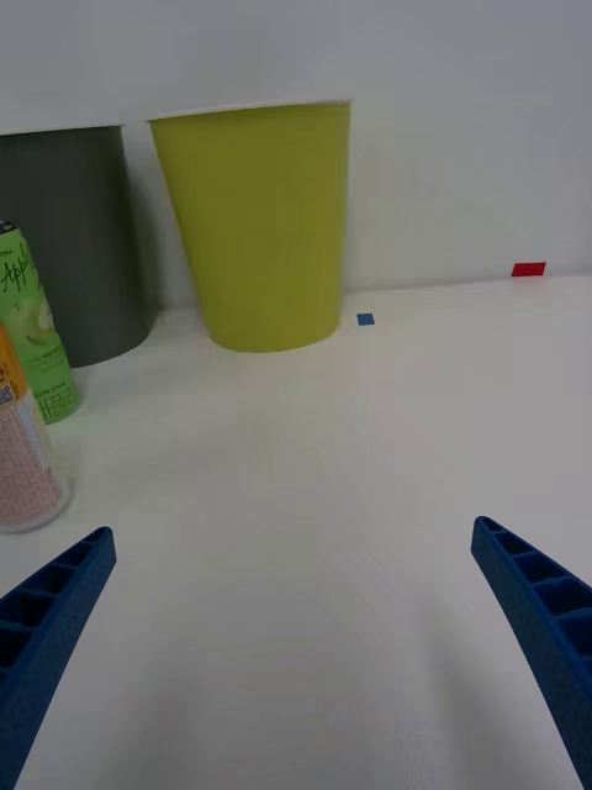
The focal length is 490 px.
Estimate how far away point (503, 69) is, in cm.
55.4
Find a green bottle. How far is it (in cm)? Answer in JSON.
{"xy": [35, 341], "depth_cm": 39.7}
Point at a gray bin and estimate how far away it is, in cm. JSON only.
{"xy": [68, 247], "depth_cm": 47.7}
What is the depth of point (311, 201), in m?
0.460
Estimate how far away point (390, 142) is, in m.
0.593
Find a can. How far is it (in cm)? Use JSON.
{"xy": [24, 462], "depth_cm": 28.8}
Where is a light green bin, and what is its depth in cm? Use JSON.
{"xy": [259, 221], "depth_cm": 45.3}
